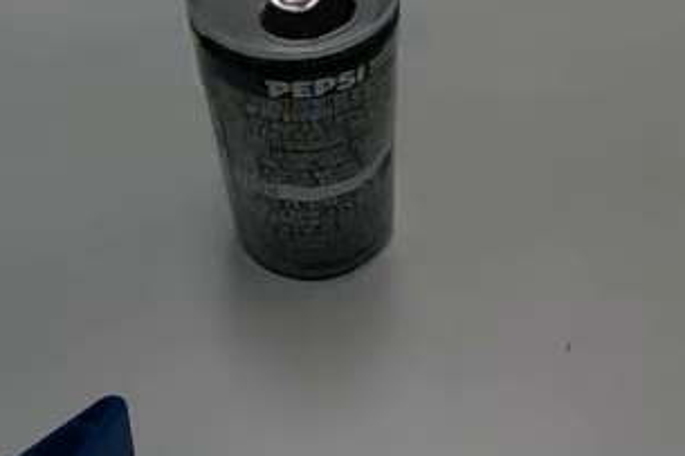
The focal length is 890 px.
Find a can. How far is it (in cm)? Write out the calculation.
Position in the image: (295, 46)
Endpoints: (207, 95), (394, 95)
Size in the image = 394 - 207 = 187 px
Actual size: about 4.7 cm
Depth = focal length * actual size / size in the image = 890 * 4.7 / 187 = 22.4 cm
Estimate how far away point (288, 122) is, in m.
0.217
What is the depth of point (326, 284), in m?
0.276
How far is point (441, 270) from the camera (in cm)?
28.3
